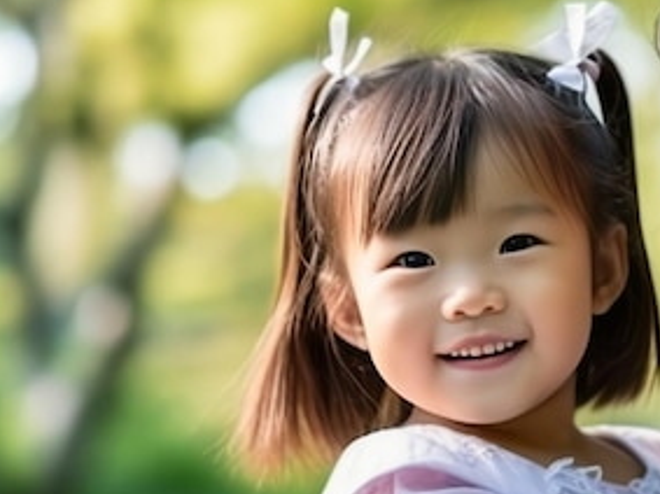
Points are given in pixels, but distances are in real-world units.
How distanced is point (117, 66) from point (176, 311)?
382cm

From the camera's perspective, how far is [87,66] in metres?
12.7

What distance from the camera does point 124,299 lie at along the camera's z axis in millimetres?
12161

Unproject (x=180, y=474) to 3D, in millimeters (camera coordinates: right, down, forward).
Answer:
(-1115, 1702, 17197)

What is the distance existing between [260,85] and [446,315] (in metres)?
9.95

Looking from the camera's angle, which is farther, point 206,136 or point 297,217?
point 206,136

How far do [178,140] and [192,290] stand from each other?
10.7ft

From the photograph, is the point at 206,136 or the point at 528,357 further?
the point at 206,136

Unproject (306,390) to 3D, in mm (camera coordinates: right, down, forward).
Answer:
(-28, 174, 2781)

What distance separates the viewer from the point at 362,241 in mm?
2561

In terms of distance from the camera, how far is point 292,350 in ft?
9.08

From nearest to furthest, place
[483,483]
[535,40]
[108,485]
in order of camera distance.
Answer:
[483,483] < [535,40] < [108,485]

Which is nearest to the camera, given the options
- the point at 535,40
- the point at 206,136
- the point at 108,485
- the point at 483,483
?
the point at 483,483

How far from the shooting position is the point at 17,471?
13287 mm

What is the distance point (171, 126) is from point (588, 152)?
1007 cm

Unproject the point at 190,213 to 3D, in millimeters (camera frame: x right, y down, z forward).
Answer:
(-851, -206, 14041)

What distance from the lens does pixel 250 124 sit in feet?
42.7

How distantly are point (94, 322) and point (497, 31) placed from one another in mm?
2630

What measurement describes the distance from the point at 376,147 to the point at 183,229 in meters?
11.9

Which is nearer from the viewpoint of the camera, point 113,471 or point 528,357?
point 528,357

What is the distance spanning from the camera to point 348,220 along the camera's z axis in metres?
2.60

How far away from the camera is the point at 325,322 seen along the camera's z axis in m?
2.74

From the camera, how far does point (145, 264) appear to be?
12314 mm
